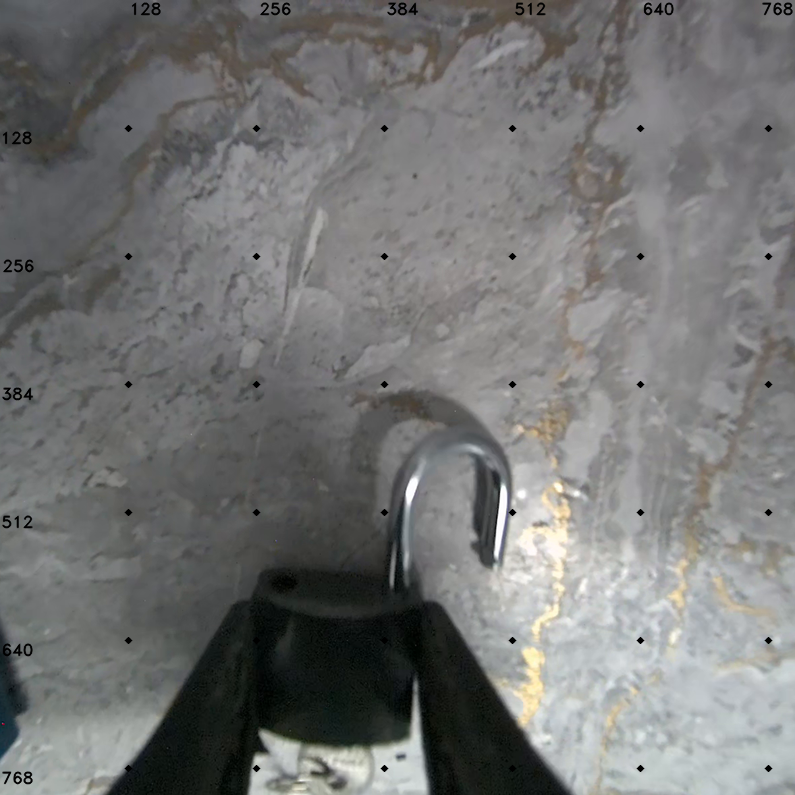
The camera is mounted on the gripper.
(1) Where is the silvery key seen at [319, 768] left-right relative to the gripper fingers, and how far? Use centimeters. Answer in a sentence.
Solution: Relative to the jaws, the side-to-side position of the silvery key seen at [319, 768] is 0.4 cm left.
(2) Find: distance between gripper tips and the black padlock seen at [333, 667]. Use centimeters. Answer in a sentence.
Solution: The separation between the fingertips and the black padlock seen at [333, 667] measures 1.2 cm.
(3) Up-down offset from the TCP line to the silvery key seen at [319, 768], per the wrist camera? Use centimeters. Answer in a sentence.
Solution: In the gripper's own frame, the silvery key seen at [319, 768]'s up/down displacement from the approach line is 3.4 cm down.
